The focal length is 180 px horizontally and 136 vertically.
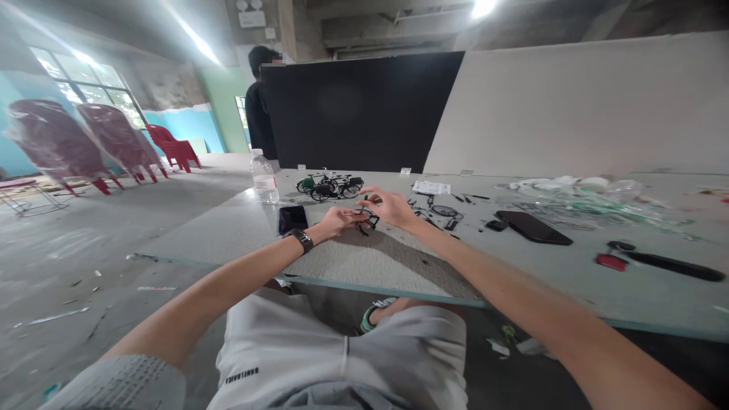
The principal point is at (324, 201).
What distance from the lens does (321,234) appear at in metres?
0.369

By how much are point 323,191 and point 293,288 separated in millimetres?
830

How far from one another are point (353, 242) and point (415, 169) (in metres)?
0.751

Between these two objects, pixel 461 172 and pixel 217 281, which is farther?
pixel 461 172

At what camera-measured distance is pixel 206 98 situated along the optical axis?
4.593 metres

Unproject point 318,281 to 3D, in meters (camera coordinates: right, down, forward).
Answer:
(-0.011, 0.183, 0.305)

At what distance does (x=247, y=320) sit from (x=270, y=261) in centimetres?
27.6

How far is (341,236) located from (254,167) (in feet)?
1.183

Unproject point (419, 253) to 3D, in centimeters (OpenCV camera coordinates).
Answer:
(19.3, 14.0, 36.1)

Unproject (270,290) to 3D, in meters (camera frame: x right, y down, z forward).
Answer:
(-0.167, 0.362, 0.543)

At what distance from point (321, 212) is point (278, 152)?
66.5cm

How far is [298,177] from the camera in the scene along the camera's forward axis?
0.891 meters

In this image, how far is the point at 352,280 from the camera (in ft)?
0.986

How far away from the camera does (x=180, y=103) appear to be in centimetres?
481.1

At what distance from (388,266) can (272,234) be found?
27.1 centimetres

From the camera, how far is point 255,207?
57.1 cm

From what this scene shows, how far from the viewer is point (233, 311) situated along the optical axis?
443 millimetres

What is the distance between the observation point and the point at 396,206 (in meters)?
0.343

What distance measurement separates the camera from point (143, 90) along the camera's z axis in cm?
424.2
